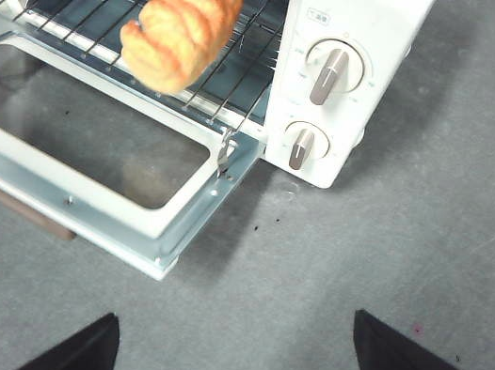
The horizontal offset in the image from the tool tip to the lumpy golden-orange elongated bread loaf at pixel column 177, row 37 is 4.2 centimetres to the left.
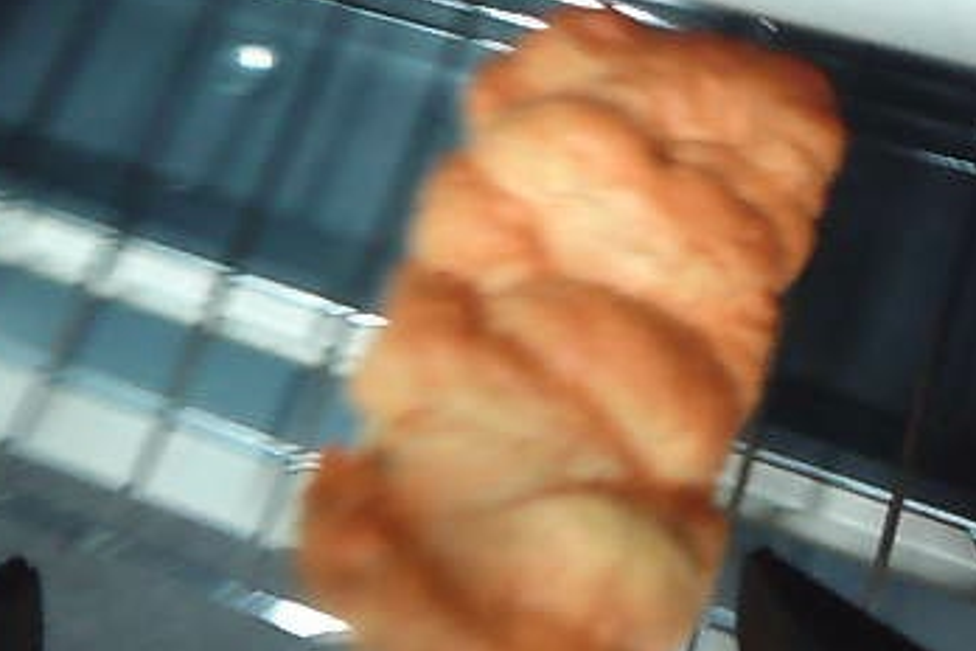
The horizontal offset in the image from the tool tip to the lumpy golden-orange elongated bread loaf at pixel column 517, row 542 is 1.5 centimetres to the right.
